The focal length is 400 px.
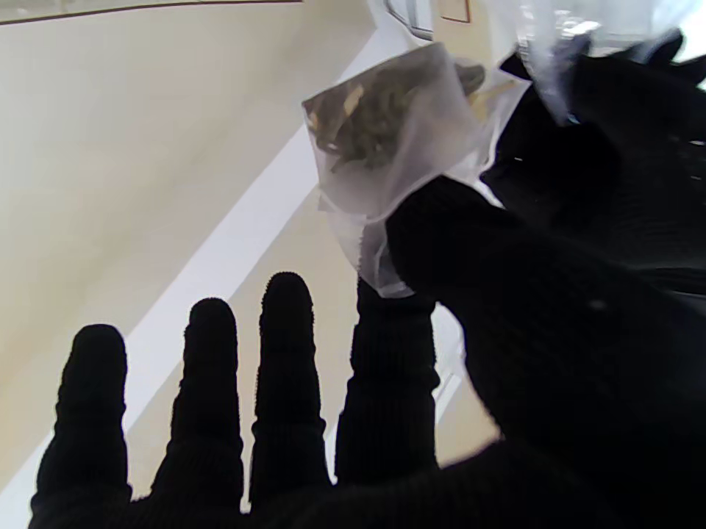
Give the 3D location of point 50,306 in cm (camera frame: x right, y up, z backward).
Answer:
(-25.3, -3.5, -30.4)

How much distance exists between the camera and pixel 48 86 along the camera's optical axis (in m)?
0.30

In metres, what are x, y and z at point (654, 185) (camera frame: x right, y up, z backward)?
(0.112, 0.030, -0.166)

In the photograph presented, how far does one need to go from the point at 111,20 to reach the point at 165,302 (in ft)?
0.82

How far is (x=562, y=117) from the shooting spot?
0.19 metres

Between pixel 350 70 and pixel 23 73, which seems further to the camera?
pixel 350 70

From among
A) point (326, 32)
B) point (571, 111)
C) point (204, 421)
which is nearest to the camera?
point (204, 421)

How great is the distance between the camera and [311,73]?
431 mm

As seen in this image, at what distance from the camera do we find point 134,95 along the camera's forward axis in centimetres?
33.6

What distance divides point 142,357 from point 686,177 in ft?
1.24

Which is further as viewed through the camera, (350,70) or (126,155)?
(350,70)

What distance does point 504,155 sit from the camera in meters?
0.21

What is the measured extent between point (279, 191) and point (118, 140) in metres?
0.15

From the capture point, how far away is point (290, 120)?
0.42 meters

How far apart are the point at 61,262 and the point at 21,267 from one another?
29 millimetres

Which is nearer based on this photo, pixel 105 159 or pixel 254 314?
pixel 105 159

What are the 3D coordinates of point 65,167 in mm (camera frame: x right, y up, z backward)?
(-241, 82, -308)

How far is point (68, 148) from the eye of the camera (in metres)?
0.31

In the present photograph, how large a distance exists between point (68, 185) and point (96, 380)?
27.6 cm

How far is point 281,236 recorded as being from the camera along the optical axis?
1.353 feet

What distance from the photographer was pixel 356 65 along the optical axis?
0.46m

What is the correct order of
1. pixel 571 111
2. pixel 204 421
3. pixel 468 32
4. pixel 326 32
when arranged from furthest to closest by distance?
1. pixel 468 32
2. pixel 326 32
3. pixel 571 111
4. pixel 204 421
